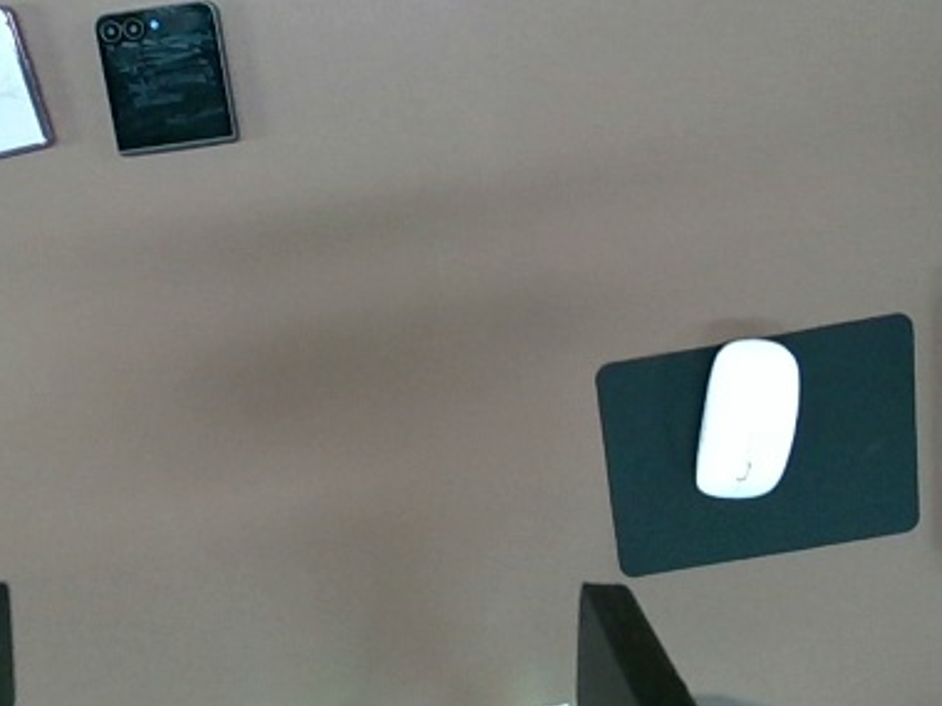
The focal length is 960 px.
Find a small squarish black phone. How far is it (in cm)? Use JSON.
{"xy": [164, 65], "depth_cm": 56.7}
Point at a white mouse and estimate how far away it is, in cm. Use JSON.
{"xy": [754, 382], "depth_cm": 61.0}
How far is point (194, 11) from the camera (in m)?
0.559
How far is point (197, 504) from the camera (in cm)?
65.2
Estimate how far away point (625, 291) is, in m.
0.610
